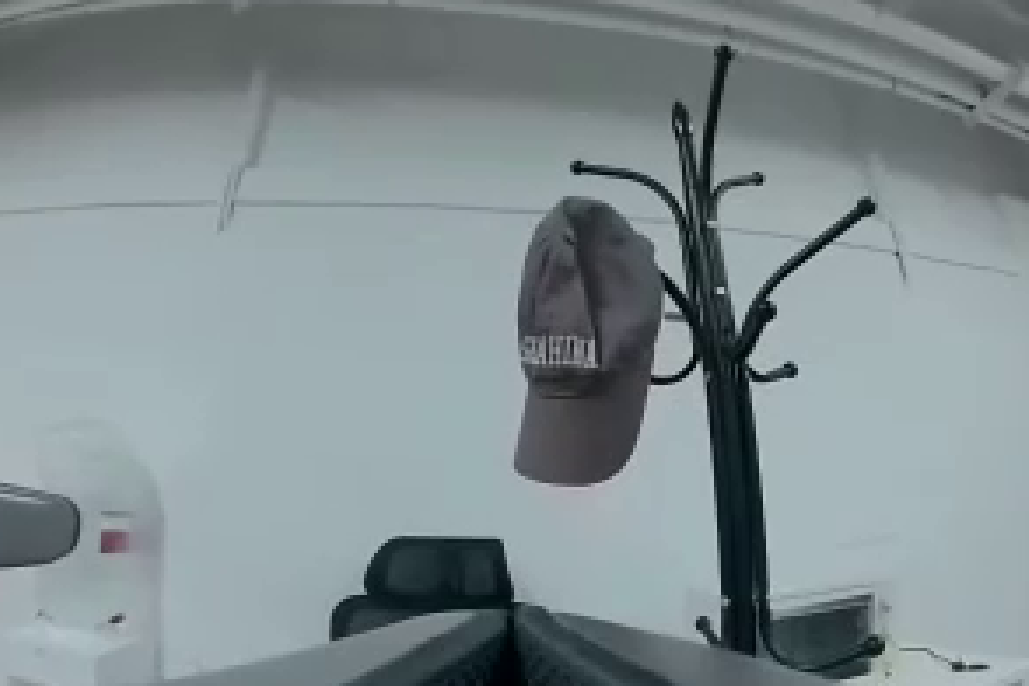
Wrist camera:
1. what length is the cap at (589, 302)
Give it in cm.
29.1
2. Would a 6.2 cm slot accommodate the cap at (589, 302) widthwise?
no
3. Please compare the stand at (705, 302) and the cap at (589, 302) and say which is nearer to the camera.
cap
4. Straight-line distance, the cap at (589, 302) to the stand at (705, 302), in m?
0.209
